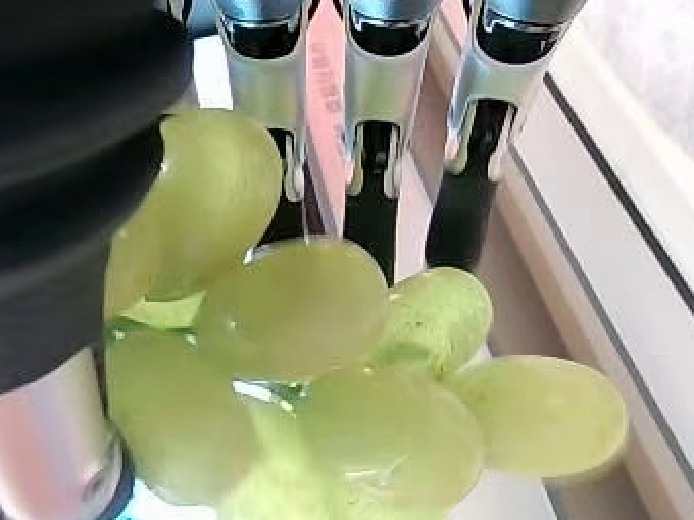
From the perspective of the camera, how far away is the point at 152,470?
0.10 meters

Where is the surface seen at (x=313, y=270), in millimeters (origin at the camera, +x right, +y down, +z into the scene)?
(-6, 2, 104)

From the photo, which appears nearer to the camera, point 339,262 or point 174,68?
point 174,68

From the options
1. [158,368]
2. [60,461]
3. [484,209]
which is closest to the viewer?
[60,461]

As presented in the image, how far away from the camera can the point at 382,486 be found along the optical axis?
4.04 inches

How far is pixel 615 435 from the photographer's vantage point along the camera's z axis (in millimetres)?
118

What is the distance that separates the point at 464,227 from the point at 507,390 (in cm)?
4.4

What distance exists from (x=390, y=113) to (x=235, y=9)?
0.05 meters

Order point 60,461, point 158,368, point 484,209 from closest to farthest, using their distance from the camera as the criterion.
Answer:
point 60,461
point 158,368
point 484,209

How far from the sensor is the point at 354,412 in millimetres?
103

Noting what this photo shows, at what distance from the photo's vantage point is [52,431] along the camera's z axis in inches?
2.73

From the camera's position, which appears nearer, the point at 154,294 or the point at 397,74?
the point at 154,294

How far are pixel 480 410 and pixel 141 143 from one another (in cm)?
7.9

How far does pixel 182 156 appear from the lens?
0.10 metres

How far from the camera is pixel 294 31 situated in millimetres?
135

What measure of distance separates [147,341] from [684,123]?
5.203ft

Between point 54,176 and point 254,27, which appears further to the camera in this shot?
point 254,27

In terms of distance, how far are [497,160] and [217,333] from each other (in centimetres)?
7.6

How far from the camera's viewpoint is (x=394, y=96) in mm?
159

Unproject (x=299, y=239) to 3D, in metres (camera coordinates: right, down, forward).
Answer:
(-0.009, -0.003, 0.110)

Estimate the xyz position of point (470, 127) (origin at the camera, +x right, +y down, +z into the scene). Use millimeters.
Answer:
(25, -26, 136)

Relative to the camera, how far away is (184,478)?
0.10 meters

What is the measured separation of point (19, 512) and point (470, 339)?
79 mm
